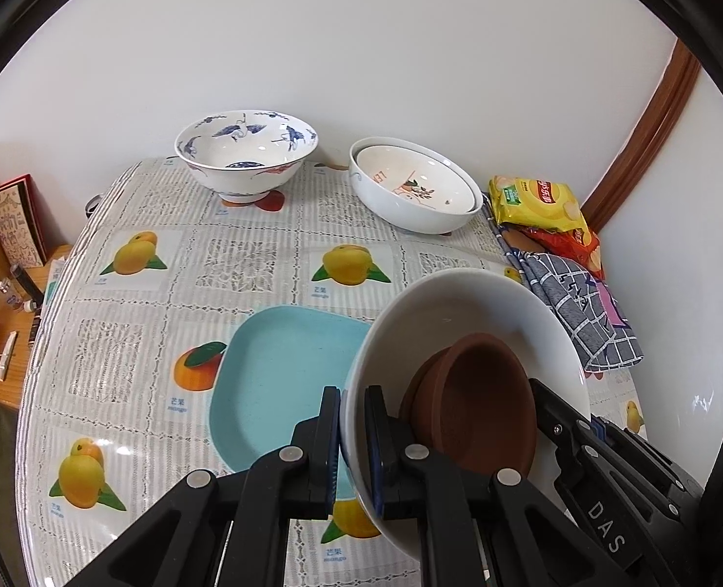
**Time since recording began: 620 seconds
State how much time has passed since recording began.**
620 seconds

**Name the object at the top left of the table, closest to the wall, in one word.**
Bowl

**Please tell me whether the table near (x=239, y=268) or the brown dish near (x=478, y=404) is farther from the camera. Answer in JSON.**
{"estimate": "table"}

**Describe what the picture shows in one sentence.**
A black gripper is at a large white bowl with a brown bowl inside it, above a table with a fruit-print cloth, a light blue plate, more bowls, snack bags and a checked cloth.

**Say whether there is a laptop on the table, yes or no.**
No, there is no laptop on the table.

